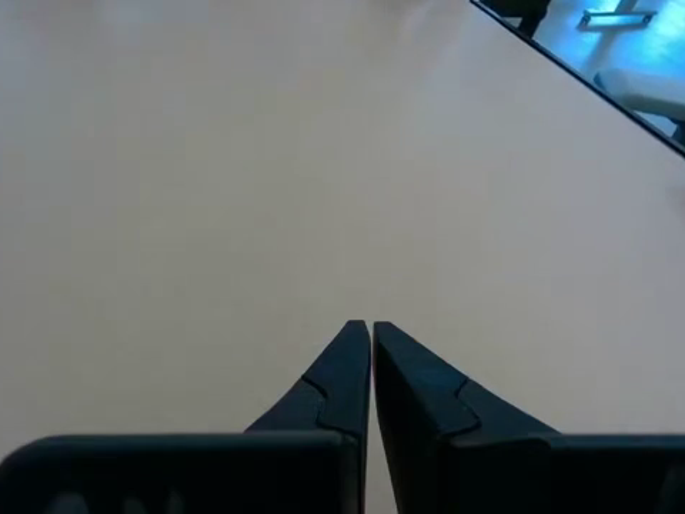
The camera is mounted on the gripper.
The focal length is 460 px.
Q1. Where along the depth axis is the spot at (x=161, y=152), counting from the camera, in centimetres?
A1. 22.8 cm

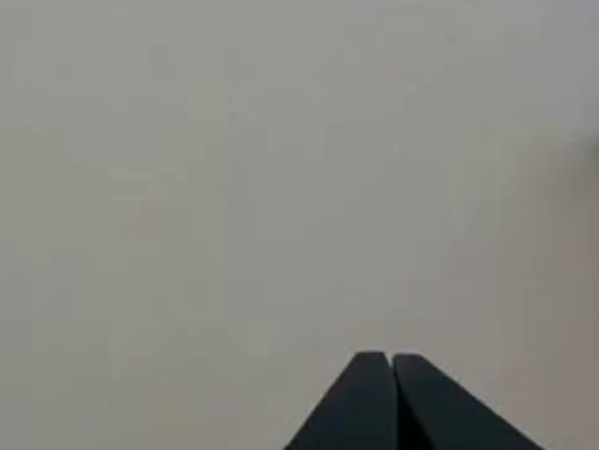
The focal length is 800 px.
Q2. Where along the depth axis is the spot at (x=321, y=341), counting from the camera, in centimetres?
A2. 17.8 cm

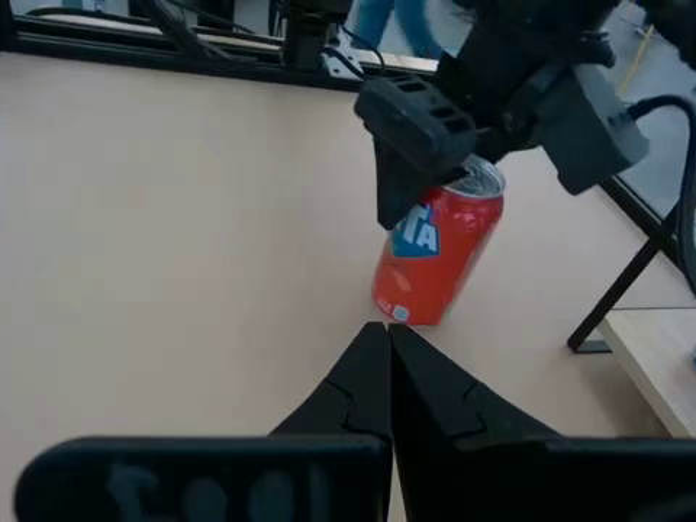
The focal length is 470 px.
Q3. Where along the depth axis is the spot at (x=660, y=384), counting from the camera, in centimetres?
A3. 31.0 cm

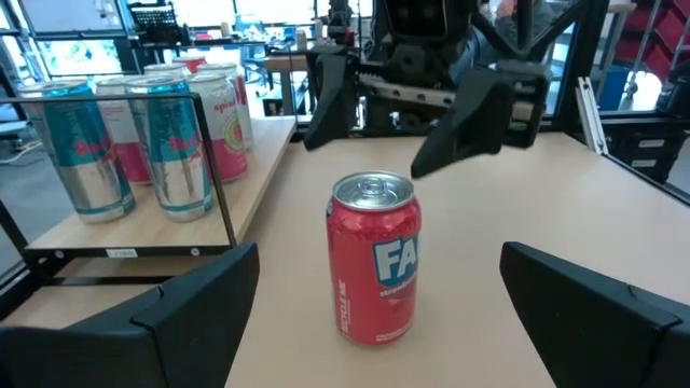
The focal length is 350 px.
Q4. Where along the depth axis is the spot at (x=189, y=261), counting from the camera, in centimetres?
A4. 35.9 cm

